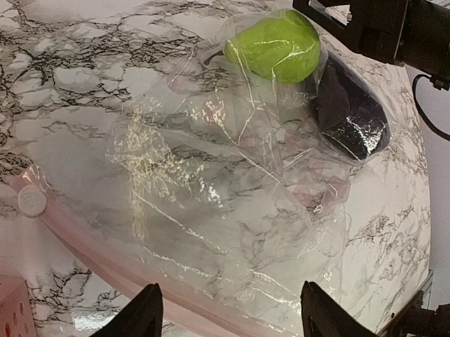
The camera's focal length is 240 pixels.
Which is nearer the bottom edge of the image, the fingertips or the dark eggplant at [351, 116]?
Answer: The fingertips are closer to the bottom edge than the dark eggplant at [351, 116].
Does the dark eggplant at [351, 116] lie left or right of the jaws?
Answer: Should be right.
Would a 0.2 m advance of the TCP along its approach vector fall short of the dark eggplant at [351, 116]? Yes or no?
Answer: no
